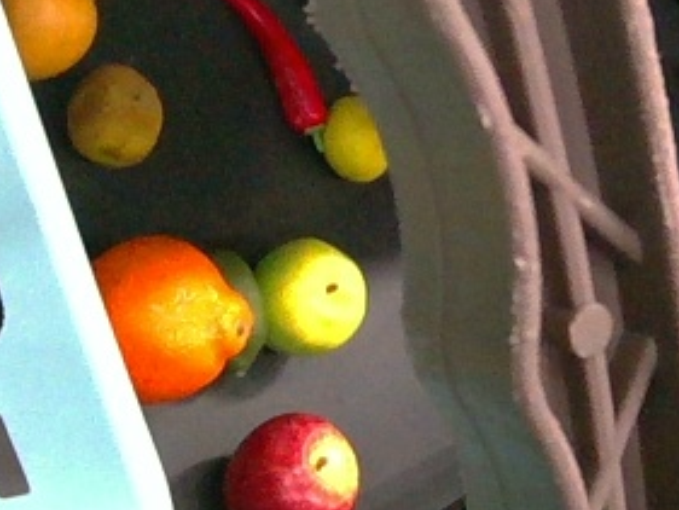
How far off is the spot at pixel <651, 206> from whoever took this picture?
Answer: Approximately 6.4 cm.
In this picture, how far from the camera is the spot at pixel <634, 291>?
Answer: Approximately 6.6 cm.
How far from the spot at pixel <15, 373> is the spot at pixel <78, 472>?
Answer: Approximately 2.9 cm.
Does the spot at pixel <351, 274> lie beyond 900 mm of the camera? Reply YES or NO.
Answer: NO.
